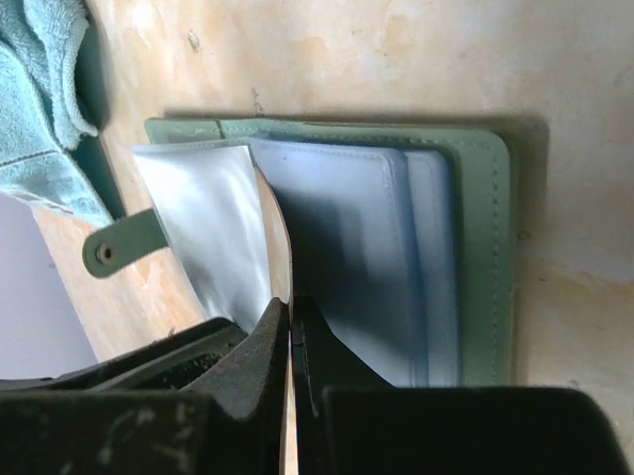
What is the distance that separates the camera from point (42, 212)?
0.493 m

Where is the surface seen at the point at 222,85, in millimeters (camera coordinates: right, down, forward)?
(-33, -52, 157)

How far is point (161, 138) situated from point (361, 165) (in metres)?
0.116

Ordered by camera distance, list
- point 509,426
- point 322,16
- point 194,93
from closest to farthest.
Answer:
point 509,426 < point 322,16 < point 194,93

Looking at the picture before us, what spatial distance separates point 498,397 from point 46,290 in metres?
0.654

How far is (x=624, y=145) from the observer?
78 mm

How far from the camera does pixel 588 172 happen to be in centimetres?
8.4

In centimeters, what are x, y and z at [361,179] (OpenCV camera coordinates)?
(1.1, -1.5, 11.9)

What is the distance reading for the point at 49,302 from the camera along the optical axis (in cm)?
58.1

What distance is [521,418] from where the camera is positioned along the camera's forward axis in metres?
0.033

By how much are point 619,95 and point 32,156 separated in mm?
309

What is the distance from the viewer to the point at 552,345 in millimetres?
102

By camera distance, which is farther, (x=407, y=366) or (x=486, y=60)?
(x=407, y=366)

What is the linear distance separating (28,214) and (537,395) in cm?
64.5

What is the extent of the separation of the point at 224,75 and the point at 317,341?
9.8 centimetres

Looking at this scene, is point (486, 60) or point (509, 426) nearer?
point (509, 426)

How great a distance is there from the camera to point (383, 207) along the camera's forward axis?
118 millimetres

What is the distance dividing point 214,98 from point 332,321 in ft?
0.291

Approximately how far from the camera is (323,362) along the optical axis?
90 millimetres

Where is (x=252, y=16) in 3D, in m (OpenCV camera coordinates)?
(-0.019, -0.064, 0.134)

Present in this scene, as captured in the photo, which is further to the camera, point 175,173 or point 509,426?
point 175,173

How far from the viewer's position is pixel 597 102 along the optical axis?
3.12 inches

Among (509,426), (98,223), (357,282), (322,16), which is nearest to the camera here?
(509,426)
